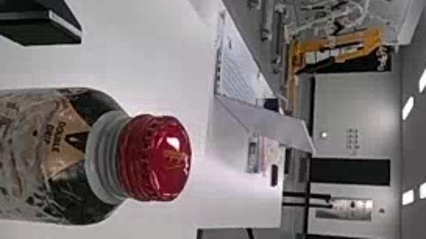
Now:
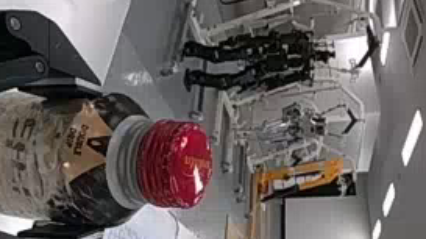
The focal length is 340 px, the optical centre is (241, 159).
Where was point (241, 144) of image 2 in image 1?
[279, 11]
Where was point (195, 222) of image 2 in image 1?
hidden
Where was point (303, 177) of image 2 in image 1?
[339, 49]
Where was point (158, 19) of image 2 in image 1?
out of view
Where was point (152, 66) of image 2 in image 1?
out of view
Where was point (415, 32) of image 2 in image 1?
out of view
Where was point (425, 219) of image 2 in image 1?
out of view
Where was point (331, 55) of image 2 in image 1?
out of view
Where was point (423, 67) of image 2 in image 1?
out of view
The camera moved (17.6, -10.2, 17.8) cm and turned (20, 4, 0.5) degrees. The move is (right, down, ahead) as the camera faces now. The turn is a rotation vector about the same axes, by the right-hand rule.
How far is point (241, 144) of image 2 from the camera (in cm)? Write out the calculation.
Same point in image 1: (279, 11)
Lens distortion: small
Corrected for the turn = (279, 11) rotated by (-20, -4, -0.5) degrees = (252, 138)
Shift in x = 252 - 241 = 11 px
Pixels from centre = 252 - 241 = 11 px
Depth = (focal length × move right - pixels from centre × move ahead) / shift = (340 × 17.6 - 11 × 17.8) / 11 = (5984 - 195.8) / 11 = 5788.2 / 11 = 526.2 cm
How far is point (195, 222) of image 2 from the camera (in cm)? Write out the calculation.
Same point in image 1: hidden, so can't triangulate
Depth ≈ 326.6 cm
